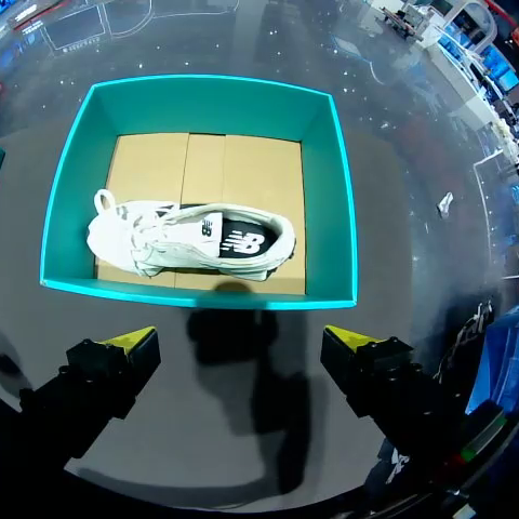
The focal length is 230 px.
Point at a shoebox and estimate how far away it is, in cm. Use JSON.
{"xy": [186, 140], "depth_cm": 37.3}
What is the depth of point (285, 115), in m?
0.327
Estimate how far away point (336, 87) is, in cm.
45.3
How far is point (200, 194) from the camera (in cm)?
36.4
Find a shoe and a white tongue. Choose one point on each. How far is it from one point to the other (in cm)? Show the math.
Shoe: pixel (143, 237), depth ≈ 25.9 cm
White tongue: pixel (200, 233), depth ≈ 25.5 cm
Difference in the image plane ≈ 7.2 cm
Depth difference = 25.9 - 25.5 = 0.4 cm
Total distance = √(difference in the image plane² + depth difference²) = √(7.2² + 0.4²) = 7.2 cm
